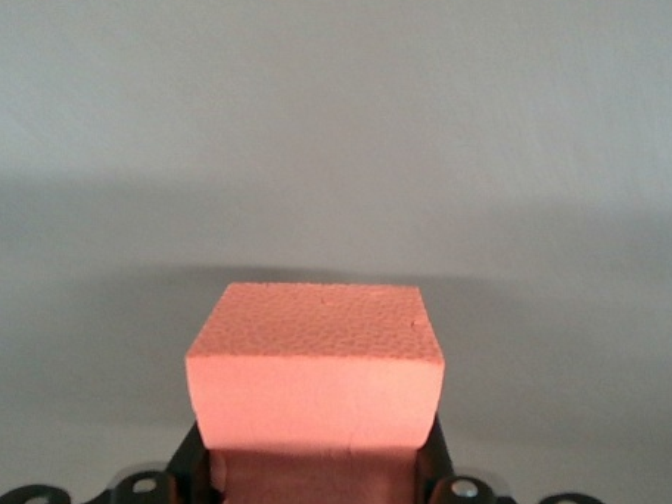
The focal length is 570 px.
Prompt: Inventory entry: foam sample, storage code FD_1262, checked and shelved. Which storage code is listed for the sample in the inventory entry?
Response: The storage code listed is FD_1262.

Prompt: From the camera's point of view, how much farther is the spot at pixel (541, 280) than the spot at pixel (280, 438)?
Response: about 11.5 cm

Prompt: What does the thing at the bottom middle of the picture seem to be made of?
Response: Some kind of foam

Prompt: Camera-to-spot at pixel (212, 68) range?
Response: about 24.0 cm

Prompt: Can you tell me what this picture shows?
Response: An orange-pink block with a textured top sits between black gripper parts in front of a plain grey surface.

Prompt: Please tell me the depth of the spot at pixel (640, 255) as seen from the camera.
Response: about 24.5 cm

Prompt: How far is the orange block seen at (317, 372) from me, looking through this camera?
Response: about 12.9 cm

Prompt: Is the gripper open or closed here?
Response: It looks partly open, with the block between its black parts.

